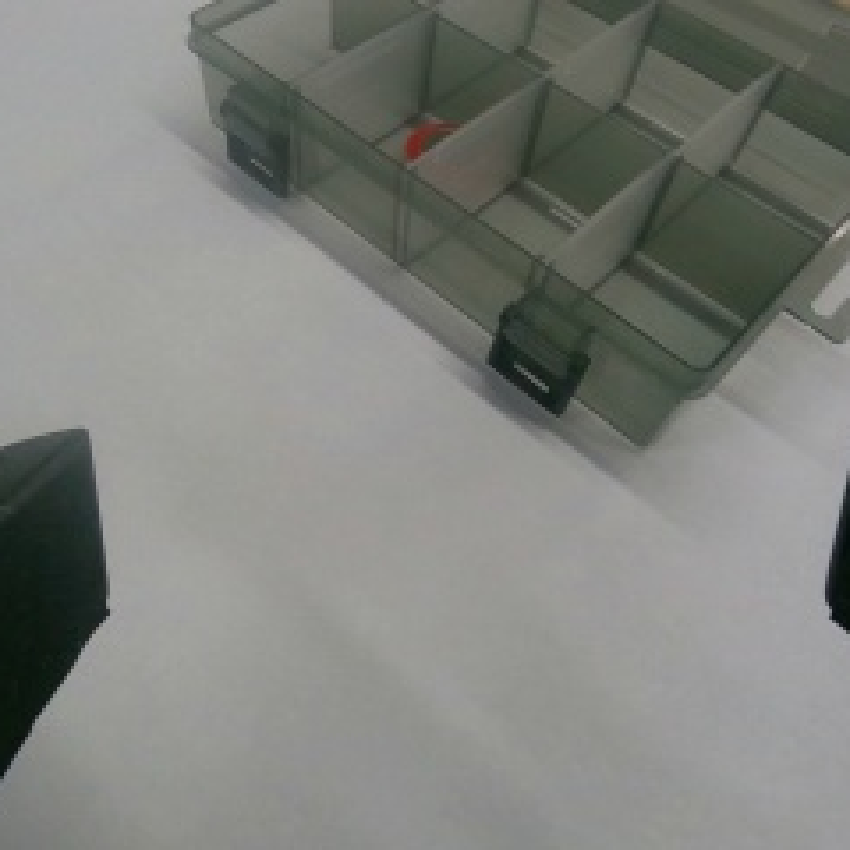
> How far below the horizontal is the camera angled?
59°
